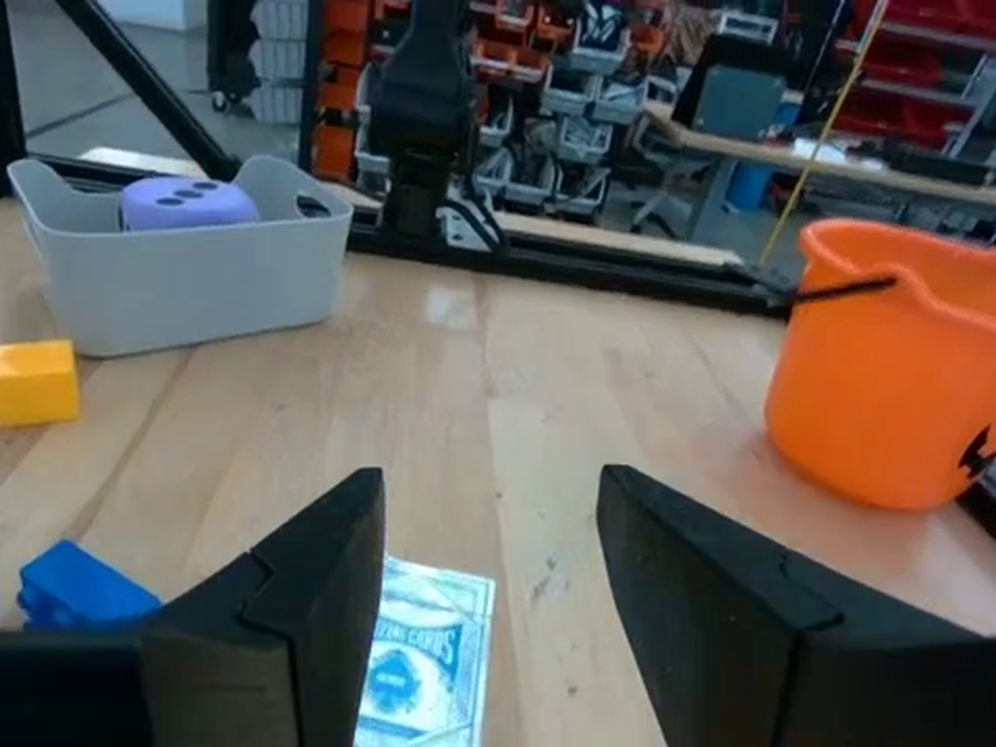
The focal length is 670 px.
Based on the hand-eye camera, up or down to aim at the white card at (426, 635)? down
what sideways move puts the gripper in line with the white card at (426, 635)? left: 1.0 centimeters
If the end effector travels 5 centimeters straight along where it's pointed, does it stop short of the white card at (426, 635)? yes
